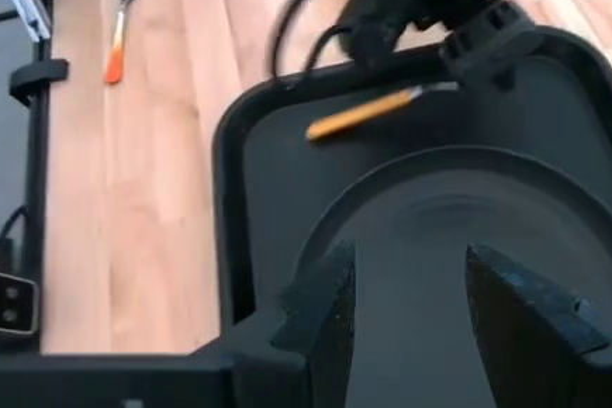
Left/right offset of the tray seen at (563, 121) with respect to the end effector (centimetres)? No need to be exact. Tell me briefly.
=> Just about 15 centimetres right.
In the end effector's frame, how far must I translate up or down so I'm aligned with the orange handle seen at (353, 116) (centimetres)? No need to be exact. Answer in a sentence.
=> Move 3 centimetres down.
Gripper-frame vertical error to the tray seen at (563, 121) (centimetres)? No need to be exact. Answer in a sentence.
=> Go 4 centimetres down.
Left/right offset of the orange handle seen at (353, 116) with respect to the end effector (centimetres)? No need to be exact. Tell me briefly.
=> Just about 3 centimetres left.
